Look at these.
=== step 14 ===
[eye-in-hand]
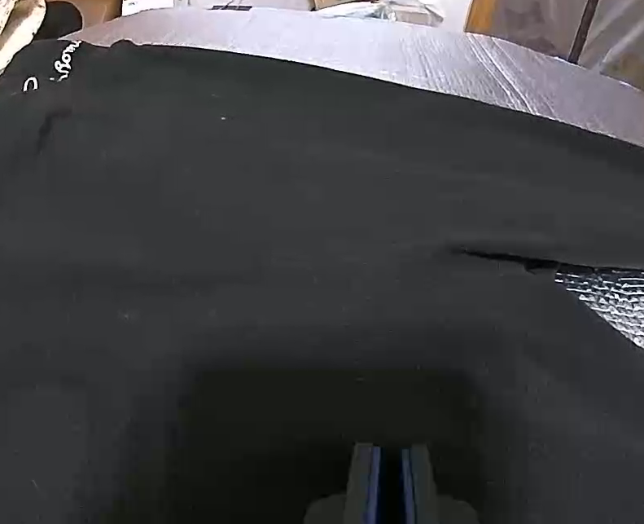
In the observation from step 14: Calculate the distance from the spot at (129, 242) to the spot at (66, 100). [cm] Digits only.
12.8
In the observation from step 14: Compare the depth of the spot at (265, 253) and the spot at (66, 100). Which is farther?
spot at (66, 100)
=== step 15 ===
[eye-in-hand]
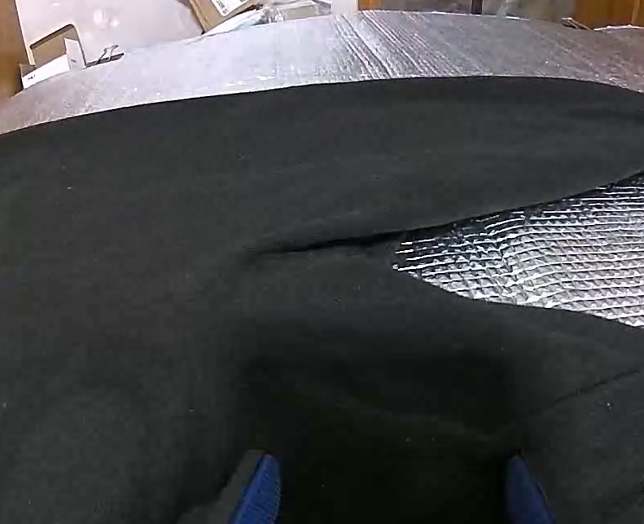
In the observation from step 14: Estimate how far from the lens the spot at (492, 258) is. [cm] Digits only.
16.7
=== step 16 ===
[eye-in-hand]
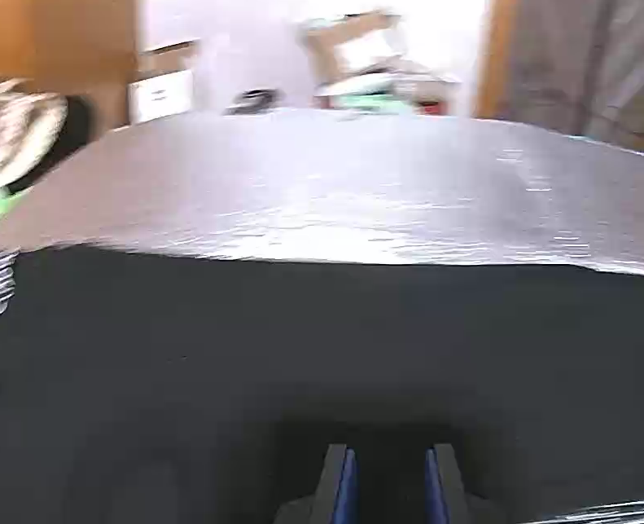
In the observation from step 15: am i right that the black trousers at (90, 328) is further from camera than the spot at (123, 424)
Yes.
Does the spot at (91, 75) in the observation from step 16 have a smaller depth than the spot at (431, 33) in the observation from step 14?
No.
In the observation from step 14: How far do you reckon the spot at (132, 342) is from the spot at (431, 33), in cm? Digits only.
49.6
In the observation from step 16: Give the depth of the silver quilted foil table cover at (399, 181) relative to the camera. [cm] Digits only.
41.0
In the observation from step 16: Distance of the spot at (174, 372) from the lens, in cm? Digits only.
21.2
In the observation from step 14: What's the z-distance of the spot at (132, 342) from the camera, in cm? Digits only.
13.7
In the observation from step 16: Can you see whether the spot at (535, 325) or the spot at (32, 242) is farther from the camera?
spot at (32, 242)
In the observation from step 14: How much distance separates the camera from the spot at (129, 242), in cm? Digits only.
16.6
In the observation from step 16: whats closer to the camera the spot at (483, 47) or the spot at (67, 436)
spot at (67, 436)
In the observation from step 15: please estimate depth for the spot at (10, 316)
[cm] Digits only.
16.5
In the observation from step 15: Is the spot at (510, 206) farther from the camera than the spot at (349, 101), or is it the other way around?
spot at (349, 101)
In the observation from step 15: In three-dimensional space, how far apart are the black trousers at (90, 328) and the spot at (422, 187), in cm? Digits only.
13.4
